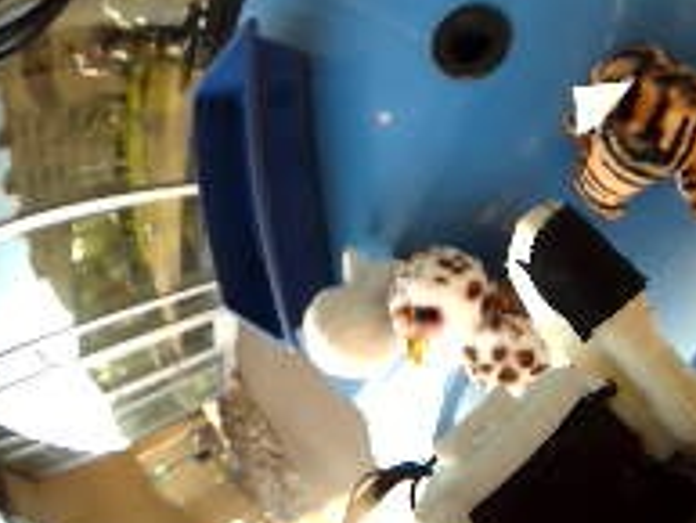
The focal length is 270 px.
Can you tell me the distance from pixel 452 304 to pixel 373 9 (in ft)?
1.020

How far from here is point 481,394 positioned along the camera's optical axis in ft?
0.879

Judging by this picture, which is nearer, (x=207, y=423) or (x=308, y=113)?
(x=308, y=113)

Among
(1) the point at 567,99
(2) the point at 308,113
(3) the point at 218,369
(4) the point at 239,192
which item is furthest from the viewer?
(3) the point at 218,369

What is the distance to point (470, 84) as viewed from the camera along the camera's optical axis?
0.184m

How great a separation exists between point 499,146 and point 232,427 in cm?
648.6

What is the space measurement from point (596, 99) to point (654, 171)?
0.049 meters

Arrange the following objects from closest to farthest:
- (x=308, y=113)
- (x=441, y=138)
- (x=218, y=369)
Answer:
(x=441, y=138) < (x=308, y=113) < (x=218, y=369)

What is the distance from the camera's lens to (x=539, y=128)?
0.157m

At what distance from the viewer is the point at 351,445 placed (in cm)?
211.5

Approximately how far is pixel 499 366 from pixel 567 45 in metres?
0.239

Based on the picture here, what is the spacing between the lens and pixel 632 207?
0.123 meters

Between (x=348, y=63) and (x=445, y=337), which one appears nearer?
(x=445, y=337)

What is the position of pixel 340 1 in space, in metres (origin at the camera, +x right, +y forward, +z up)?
(-0.028, 0.251, 0.313)

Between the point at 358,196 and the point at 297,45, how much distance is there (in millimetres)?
249

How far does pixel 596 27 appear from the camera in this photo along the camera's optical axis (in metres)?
0.097

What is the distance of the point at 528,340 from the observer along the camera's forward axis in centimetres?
14.1

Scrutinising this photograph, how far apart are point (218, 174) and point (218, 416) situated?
265.47 inches

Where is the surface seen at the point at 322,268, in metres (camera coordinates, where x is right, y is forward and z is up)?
(-0.034, 0.368, -0.010)

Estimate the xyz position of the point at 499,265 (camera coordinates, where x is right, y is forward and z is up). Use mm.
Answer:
(131, 214, -4)

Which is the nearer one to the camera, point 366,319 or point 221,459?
point 366,319

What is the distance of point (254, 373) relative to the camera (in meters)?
3.267

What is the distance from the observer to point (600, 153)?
0.092 m
